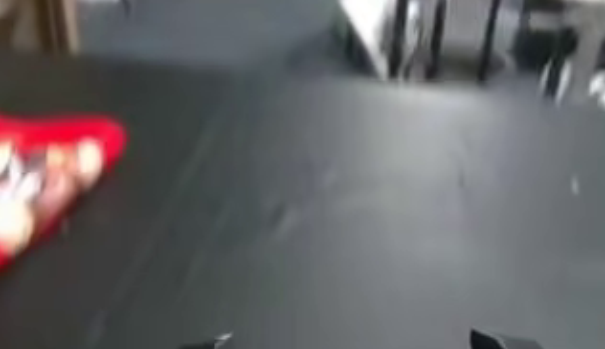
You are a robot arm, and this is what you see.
**In this picture, how far from the camera is the spot at pixel [466, 37]?**
4.08 m.

**what's the real distance the spot at pixel [483, 259] to the spot at pixel [466, 37]**
3.85 m.

**Give me the depth of the spot at pixel [483, 259].**
0.46 m.

**Looking at this photo, what's the depth of the spot at pixel [364, 25]?**
3.35 m.

**Compute the depth of the spot at pixel [347, 183] in camera coordinates.**
0.56 m.

**When you look at this picture and think about how far things are from the camera, which would you say is nearer, the spot at pixel [270, 29] or the spot at pixel [280, 58]?**
The spot at pixel [280, 58].

